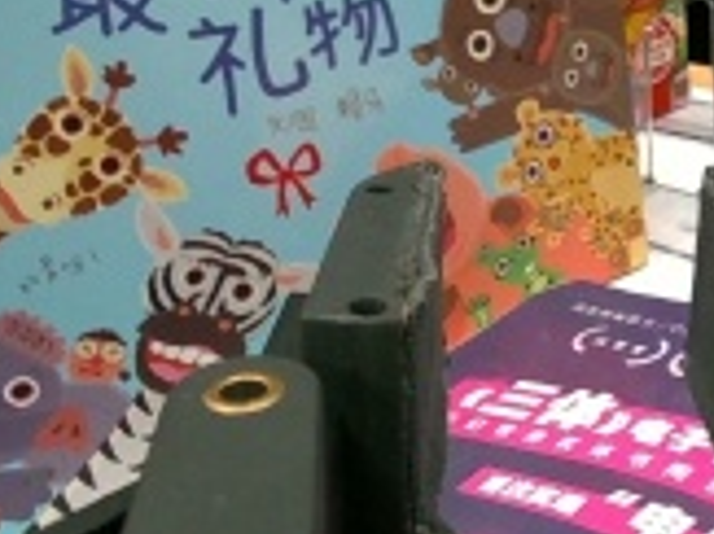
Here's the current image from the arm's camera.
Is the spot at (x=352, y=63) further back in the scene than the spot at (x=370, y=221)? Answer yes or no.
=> Yes.
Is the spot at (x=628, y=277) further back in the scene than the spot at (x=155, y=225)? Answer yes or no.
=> Yes.
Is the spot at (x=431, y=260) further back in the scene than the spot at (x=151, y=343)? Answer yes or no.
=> No.
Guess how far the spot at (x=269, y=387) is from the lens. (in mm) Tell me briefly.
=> 75 mm.
